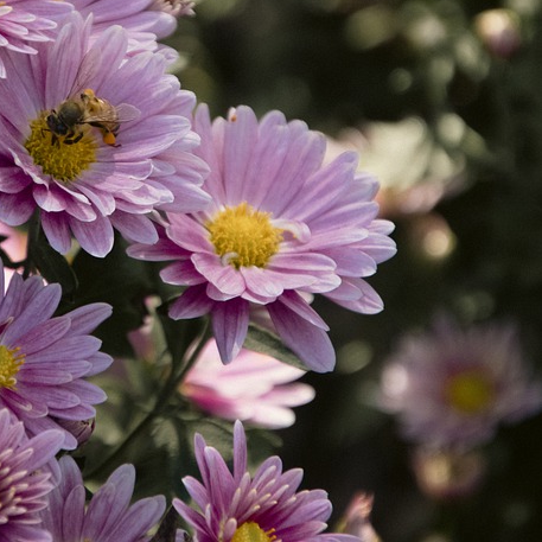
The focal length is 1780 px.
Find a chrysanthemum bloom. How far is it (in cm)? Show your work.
Location: (274, 234)
Opposite edges: (248, 108), (310, 367)
Apparent size = √((310 − 248)² + (367 − 108)²) = 266 px
Physical size ≈ 4.1 cm
Depth = focal length × physical size ÷ apparent size = 1780 × 4.1 ÷ 266 = 27.4 cm
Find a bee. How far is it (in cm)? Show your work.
Location: (88, 116)
Opposite edges: (45, 121), (139, 113)
Apparent size = √((139 − 45)² + (121 − 113)²) = 94 px
Physical size ≈ 1.4 cm
Depth = focal length × physical size ÷ apparent size = 1780 × 1.4 ÷ 94 = 26.5 cm
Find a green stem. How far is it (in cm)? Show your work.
Location: (157, 406)
Opposite edges: (87, 477), (210, 325)
Apparent size = √((210 − 87)² + (477 − 325)²) = 196 px
Physical size ≈ 3.3 cm
Depth = focal length × physical size ÷ apparent size = 1780 × 3.3 ÷ 196 = 30.0 cm
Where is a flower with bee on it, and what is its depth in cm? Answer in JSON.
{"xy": [82, 139], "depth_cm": 26.6}
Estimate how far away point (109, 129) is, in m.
0.264
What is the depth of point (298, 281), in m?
0.261
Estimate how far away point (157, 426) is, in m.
0.295
